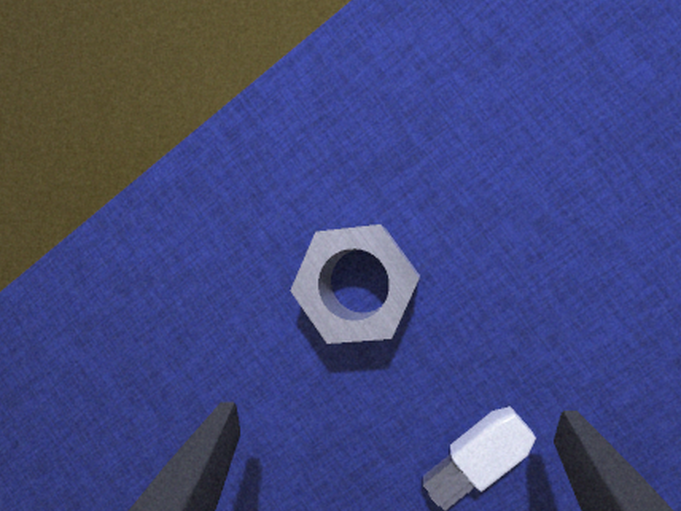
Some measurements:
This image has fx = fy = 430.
Compute the depth of the nut located at (325, 300) in camera coordinates. (Unit: cm) A rough figure will do. Tell me briefly.
Answer: Its depth is about 15 cm.
Camera-to-plug located at (479, 457) range (cm)? A rough figure will do. Tell me briefly.
Answer: The plug located at (479, 457) sits about 15 cm away.
Depth estimate for the spot at (500, 459), please. (Unit: cm) A rough figure will do. Tell me briefly.
Answer: 14 cm, roughly.
The spot at (376, 236) — depth (cm)? A rough figure will do. Tell me briefly.
Answer: Approximately 14 cm.
Camera-to-spot at (244, 344) range (cm)? A rough figure will do. Tell me briefly.
Answer: It's 17 cm away.
how far away is the spot at (193, 333) from the nut located at (325, 300)
(Unit: cm) A rough figure will do. Tell me briefly.
Answer: Looks like 6 cm.
